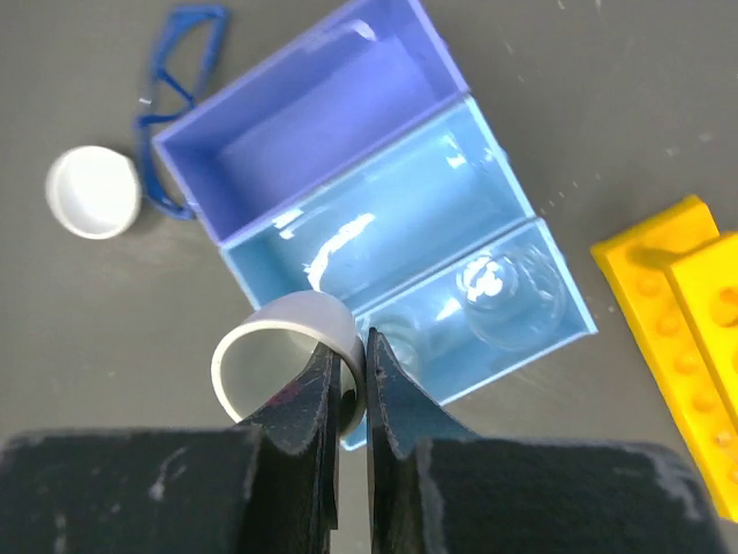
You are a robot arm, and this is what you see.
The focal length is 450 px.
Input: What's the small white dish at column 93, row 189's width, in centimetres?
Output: That'd be about 7.1 cm.
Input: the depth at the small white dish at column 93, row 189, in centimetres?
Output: The small white dish at column 93, row 189 sits about 32.8 cm away.
